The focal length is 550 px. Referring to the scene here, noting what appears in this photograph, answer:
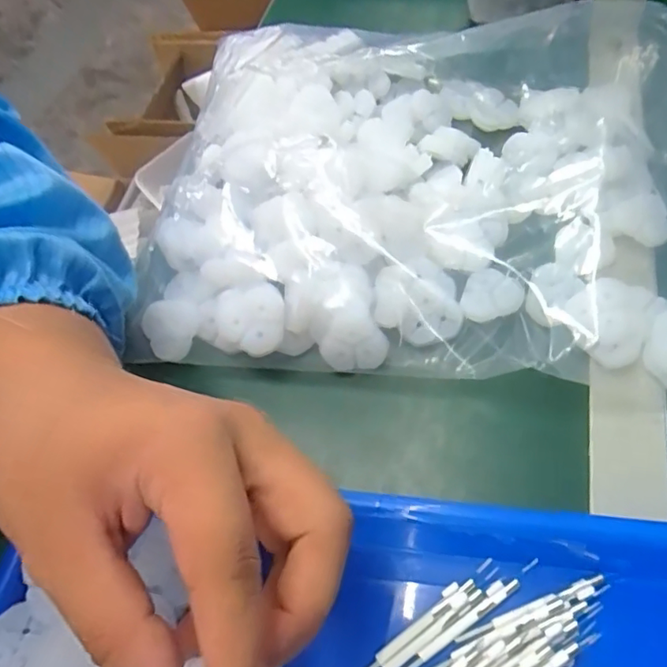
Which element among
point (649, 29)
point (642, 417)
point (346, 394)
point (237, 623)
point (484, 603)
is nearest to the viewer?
point (237, 623)

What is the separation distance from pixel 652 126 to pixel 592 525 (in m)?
0.278

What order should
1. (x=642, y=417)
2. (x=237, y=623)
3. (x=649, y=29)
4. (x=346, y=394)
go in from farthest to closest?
(x=649, y=29), (x=346, y=394), (x=642, y=417), (x=237, y=623)

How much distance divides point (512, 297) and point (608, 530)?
142mm

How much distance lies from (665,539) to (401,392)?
0.485ft

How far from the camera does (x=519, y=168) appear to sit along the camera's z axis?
31.1cm

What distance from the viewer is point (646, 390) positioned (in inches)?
10.66

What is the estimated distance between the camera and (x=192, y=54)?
915mm

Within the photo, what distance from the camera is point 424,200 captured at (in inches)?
12.95

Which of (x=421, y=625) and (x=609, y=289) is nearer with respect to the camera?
(x=421, y=625)

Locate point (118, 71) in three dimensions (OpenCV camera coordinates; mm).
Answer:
(-575, -727, 1637)

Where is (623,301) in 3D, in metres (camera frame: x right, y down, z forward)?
(0.160, -0.018, 0.279)

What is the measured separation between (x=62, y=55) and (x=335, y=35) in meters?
1.663

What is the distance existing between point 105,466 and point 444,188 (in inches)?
9.65

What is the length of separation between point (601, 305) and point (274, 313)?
7.04 inches

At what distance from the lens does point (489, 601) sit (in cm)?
23.4

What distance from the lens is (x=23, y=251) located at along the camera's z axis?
251 mm

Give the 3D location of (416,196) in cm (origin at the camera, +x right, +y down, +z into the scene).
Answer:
(5.3, -8.4, 33.1)

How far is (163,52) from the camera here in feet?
3.069

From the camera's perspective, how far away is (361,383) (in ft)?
1.022

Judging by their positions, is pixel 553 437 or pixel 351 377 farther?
pixel 351 377

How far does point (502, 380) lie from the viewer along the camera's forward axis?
281 mm

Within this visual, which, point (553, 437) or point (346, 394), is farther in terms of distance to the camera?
point (346, 394)
